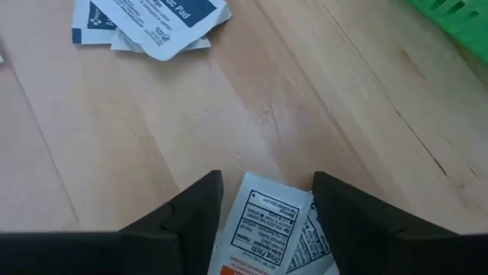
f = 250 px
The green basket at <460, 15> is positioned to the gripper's right.
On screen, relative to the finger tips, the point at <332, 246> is lower.
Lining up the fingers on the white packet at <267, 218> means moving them 0.0 centimeters left and 1.7 centimeters down.
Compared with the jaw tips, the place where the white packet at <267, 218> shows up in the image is lower.
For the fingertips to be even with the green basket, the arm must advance 3.2 centimeters.
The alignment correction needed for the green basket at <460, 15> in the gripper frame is 9.0 centimeters right and 6.8 centimeters up.
